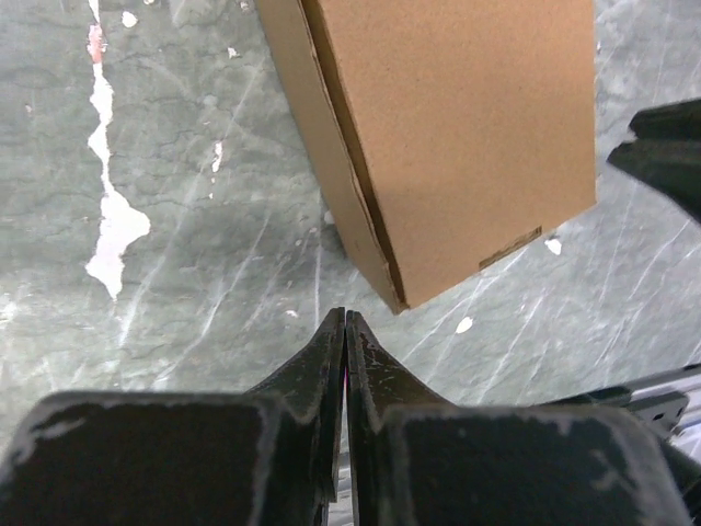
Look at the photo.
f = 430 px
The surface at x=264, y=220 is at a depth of 17 centimetres.
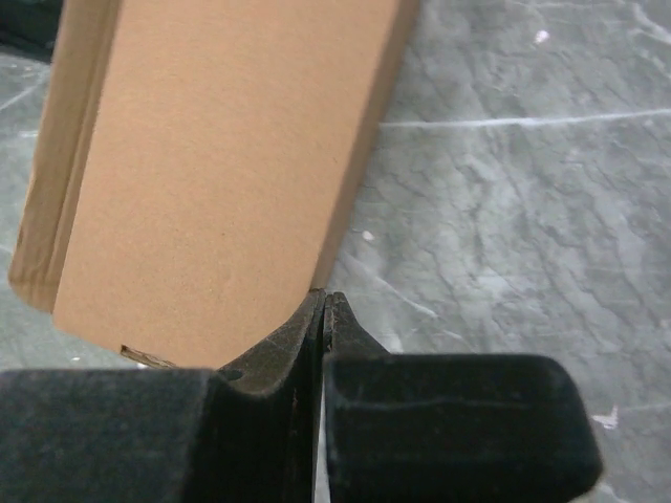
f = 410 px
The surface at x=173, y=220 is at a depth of 14 centimetres.
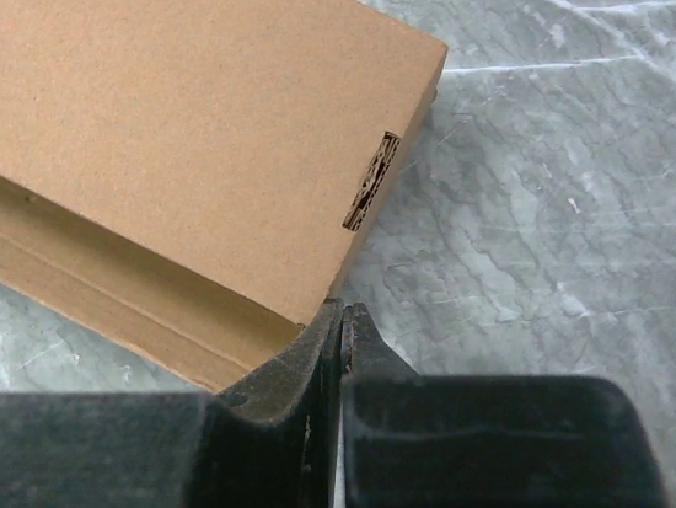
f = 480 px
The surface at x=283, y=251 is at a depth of 13 centimetres.
